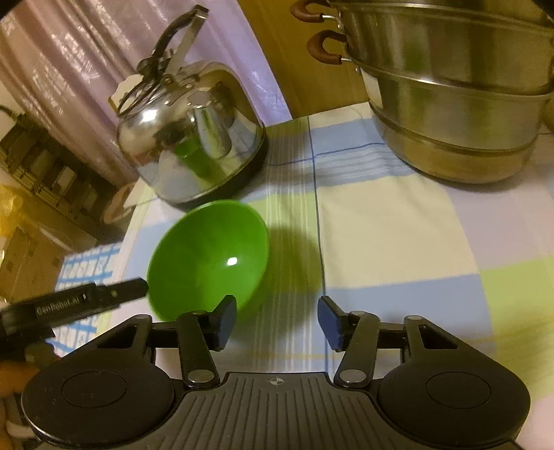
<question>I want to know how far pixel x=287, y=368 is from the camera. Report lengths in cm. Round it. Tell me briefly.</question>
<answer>The estimated depth of pixel x=287, y=368 from the camera is 24 cm.</answer>
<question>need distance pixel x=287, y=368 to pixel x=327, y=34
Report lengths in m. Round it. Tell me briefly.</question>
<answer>The real-world distance between pixel x=287, y=368 and pixel x=327, y=34 is approximately 0.42 m.</answer>
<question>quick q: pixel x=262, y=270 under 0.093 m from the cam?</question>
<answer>nope</answer>
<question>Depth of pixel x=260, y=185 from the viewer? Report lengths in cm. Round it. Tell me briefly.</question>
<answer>The z-distance from the camera to pixel x=260, y=185 is 40 cm.</answer>
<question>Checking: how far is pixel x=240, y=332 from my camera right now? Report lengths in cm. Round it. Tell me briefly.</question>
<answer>Measured from the camera, pixel x=240, y=332 is 28 cm away.</answer>
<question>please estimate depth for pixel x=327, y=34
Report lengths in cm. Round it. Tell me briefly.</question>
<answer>Looking through the camera, pixel x=327, y=34 is about 27 cm away.</answer>
